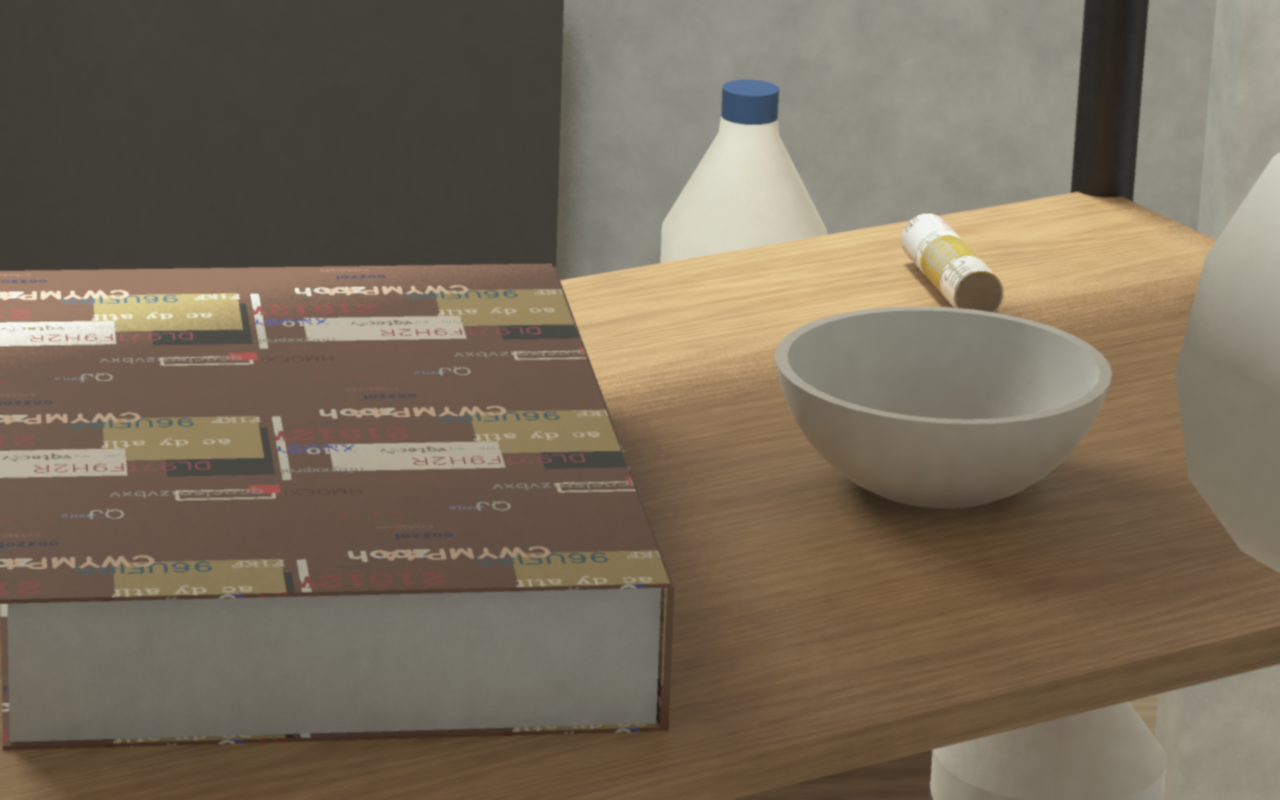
Query: Give me the range from the camera to the spot at pixel x=564, y=626.
Result: 935 mm
Query: Estimate the distance between the camera and the battery at x=951, y=264.
Result: 1202 mm
Query: Given 600 mm, is the book at x=316, y=511 nearer the camera than that? (Y/N)
Result: N
Query: Tell which is farther away: the bowl at x=941, y=384 or the spot at pixel x=367, y=16.
Result: the spot at pixel x=367, y=16
Query: i need the depth for the spot at pixel x=53, y=428
Result: 1004 mm
Query: What's the range from the camera to the spot at pixel x=263, y=278?
Result: 1105 mm
